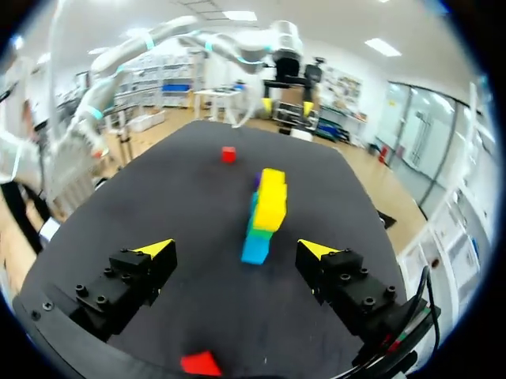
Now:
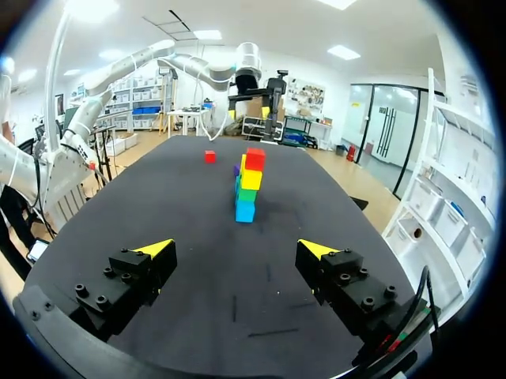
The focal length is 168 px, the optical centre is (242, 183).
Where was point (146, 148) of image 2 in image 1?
[171, 128]
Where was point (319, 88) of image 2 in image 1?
[356, 80]
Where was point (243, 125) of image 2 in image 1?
[276, 110]
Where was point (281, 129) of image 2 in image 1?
[314, 119]
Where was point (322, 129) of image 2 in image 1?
[356, 124]
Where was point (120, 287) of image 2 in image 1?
on the gripper
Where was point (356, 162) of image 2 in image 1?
[387, 165]
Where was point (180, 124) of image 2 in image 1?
[210, 103]
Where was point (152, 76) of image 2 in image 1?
[183, 55]
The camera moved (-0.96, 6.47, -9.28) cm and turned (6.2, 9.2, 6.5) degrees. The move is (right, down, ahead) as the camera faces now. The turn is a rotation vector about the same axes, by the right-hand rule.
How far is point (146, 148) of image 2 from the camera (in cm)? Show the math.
Same point in image 1: (171, 128)
Lens distortion: too large to triangulate
Estimated depth ≈ 278.5 cm
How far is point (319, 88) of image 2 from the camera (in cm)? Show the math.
Same point in image 1: (356, 80)
Lens distortion: too large to triangulate
Estimated depth ≈ 388.2 cm
